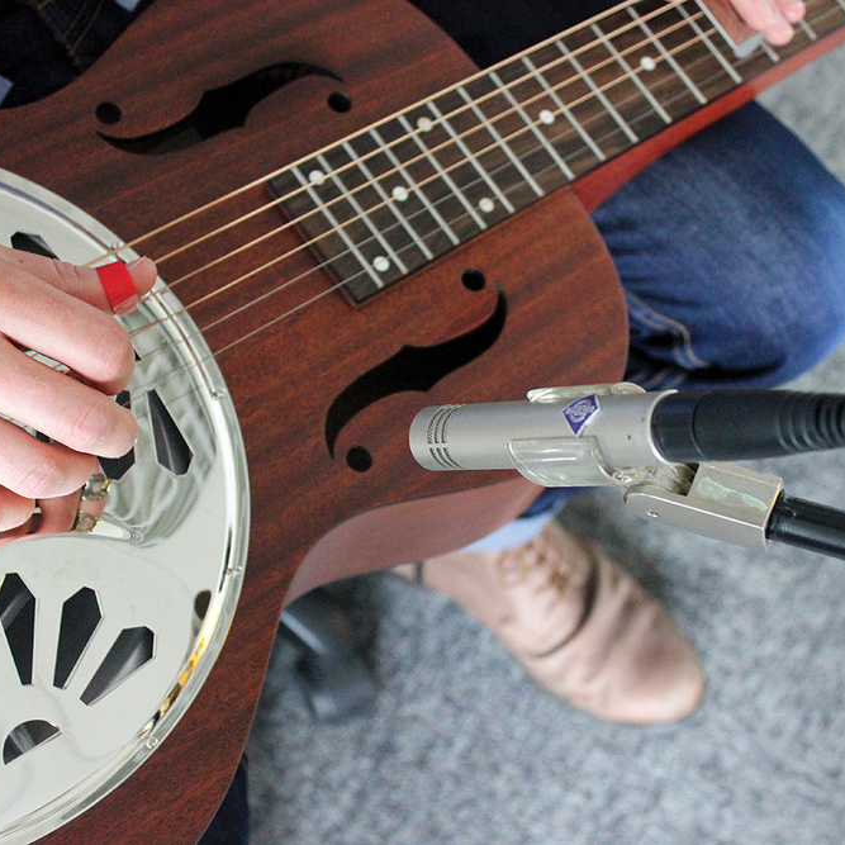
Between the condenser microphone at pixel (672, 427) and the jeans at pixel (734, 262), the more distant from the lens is the jeans.
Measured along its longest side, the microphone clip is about 10.4cm.
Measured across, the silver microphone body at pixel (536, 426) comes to 2.6cm.
